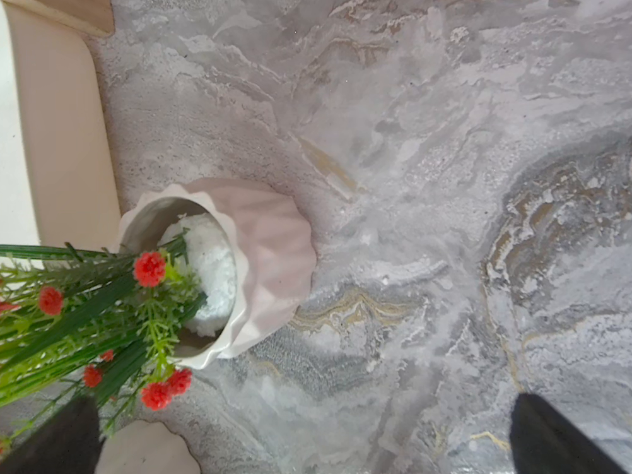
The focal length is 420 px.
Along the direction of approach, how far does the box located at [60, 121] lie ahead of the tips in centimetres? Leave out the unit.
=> 20.8
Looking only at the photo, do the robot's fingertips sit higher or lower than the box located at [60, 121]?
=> lower
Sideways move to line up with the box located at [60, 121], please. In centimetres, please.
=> 16.4 left
